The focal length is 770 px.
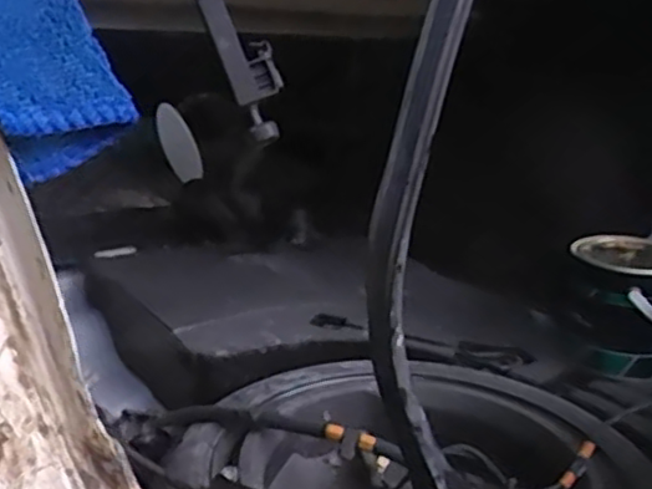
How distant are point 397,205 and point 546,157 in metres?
1.057

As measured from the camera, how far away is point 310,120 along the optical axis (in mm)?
1806

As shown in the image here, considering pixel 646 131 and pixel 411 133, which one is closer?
pixel 411 133

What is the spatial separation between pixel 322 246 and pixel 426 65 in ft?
3.147

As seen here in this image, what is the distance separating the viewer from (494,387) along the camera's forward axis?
1.016 meters

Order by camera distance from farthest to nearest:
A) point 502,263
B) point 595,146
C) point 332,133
point 332,133 → point 595,146 → point 502,263

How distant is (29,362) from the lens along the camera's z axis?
0.631 feet

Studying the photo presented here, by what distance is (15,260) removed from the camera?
0.618 feet

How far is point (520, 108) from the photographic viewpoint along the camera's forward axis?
1.476 m

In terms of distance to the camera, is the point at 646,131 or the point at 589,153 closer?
the point at 646,131

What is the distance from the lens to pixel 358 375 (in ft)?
3.345

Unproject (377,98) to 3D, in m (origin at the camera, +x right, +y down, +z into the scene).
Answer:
(0.110, -0.311, 1.636)

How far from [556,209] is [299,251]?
53.1 cm

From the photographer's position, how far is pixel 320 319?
119.2 cm

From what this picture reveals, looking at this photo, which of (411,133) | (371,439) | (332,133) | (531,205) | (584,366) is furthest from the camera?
(332,133)

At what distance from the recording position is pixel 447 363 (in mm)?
1075

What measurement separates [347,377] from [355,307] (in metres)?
0.226

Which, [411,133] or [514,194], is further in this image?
[514,194]

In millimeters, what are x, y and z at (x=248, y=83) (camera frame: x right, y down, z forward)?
(-53, -109, 525)

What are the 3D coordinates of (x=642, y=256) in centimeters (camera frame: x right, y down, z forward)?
(45.9, 1.8, 110.2)

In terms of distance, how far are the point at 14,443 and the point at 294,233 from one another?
1.270m

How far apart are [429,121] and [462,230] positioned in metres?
0.754

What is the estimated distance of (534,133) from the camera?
4.818 feet
